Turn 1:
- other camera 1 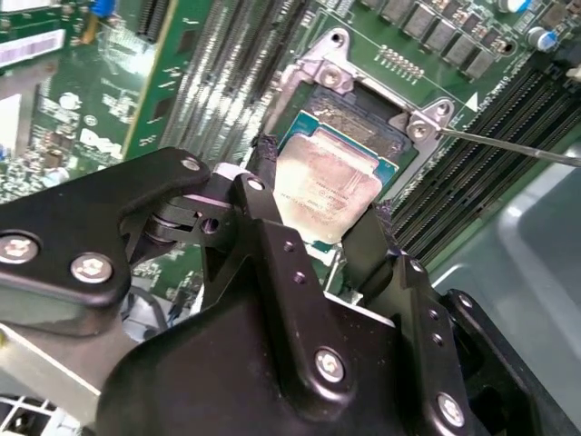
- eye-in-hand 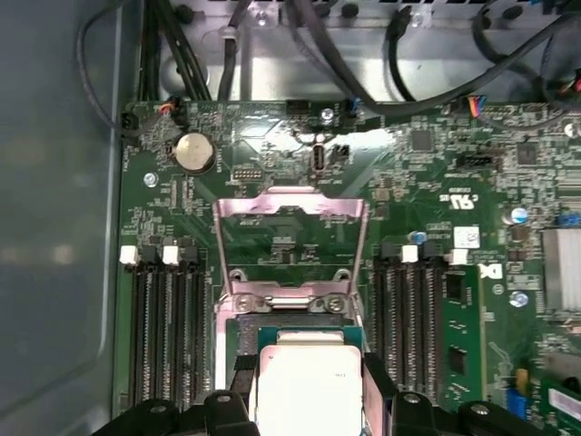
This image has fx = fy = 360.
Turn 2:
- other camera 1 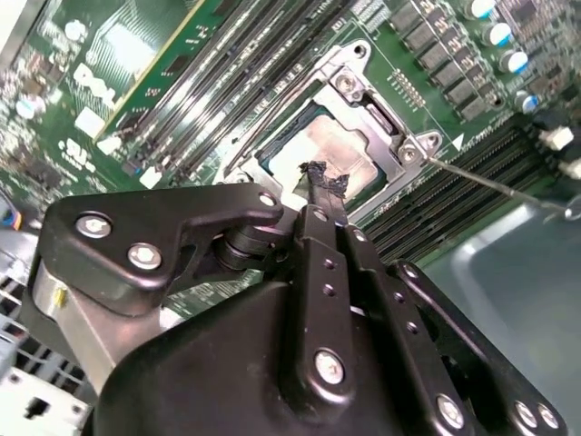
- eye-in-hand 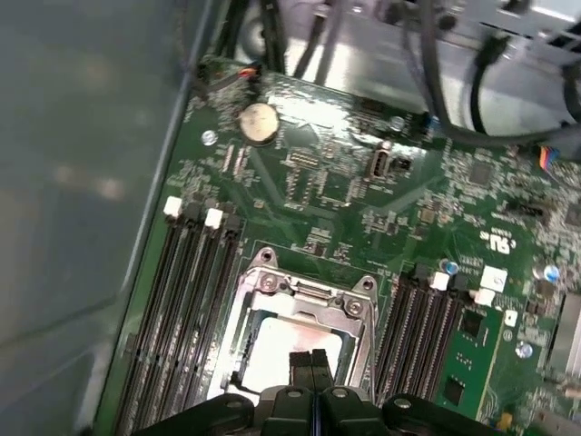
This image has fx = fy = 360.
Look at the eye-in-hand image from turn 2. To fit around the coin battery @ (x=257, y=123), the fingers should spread two centimetres.
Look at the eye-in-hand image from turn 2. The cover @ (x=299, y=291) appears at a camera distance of nineteen centimetres.
